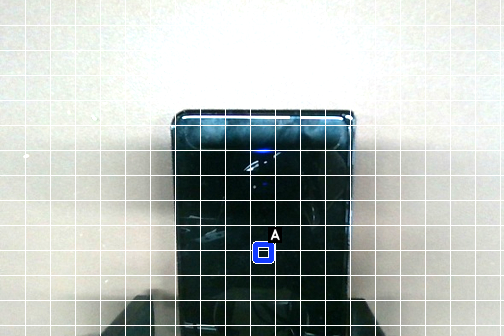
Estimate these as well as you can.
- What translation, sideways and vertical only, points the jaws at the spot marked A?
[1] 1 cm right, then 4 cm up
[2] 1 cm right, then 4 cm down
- 1
